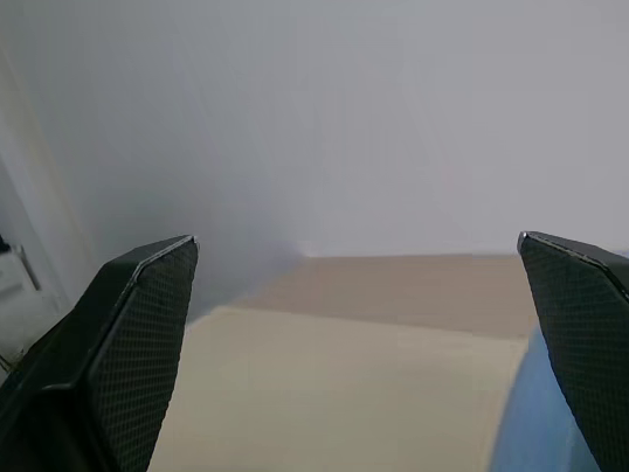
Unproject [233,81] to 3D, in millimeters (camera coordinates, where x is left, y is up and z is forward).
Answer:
(142, 273, 803)

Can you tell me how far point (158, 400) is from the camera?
0.250 ft

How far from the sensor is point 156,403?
0.248ft

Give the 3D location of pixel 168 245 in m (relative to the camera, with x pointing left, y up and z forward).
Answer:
(0.027, -0.002, 0.086)

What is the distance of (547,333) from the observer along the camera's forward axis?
0.09 meters

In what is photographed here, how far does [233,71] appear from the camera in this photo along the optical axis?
2.612ft

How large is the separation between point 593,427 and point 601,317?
1.9cm

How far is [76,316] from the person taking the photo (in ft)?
0.21

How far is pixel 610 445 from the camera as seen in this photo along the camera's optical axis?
0.07 metres

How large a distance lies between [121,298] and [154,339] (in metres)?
0.01

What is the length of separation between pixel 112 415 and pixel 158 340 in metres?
0.02

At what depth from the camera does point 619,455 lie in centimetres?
6.9

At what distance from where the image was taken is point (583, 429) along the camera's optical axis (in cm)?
7.9

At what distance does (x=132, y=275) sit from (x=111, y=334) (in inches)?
0.47

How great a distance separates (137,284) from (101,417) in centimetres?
1.9

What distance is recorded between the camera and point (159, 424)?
77 millimetres

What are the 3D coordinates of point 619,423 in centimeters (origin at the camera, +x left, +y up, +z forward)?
(-4.6, -2.8, 6.9)
